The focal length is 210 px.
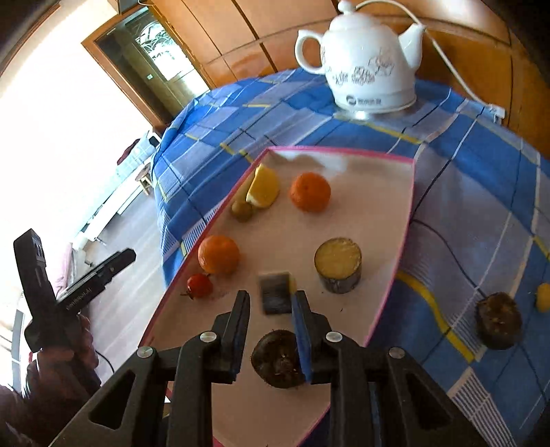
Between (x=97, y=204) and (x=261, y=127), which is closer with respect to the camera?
(x=261, y=127)

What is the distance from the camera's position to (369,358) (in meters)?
0.066

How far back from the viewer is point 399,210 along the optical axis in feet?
0.545

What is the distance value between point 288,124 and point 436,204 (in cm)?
26.7

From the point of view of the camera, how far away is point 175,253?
0.286m

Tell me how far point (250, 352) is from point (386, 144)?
27.5cm

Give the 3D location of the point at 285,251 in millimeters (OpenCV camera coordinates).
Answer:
(14, 11, 201)

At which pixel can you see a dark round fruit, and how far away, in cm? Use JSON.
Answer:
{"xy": [277, 359], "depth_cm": 12.7}

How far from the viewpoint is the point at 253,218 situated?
0.793 ft

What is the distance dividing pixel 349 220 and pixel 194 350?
0.552 ft

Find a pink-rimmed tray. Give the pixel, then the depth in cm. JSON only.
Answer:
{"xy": [366, 298], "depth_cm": 14.6}

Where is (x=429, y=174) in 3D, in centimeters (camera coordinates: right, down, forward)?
(16.0, -6.6, 16.1)

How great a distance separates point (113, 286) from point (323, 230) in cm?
183.0

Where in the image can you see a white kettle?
[364, 65]

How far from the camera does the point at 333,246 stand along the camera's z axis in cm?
15.2

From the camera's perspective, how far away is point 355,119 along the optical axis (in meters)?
0.266

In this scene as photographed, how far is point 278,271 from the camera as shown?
19.3 centimetres

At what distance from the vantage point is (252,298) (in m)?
0.189

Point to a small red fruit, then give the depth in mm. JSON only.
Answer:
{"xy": [199, 285], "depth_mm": 203}

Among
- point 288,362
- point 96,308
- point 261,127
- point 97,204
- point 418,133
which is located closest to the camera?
point 288,362

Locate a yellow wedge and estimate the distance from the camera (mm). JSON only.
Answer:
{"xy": [264, 187], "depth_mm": 226}

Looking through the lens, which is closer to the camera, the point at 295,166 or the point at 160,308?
the point at 160,308
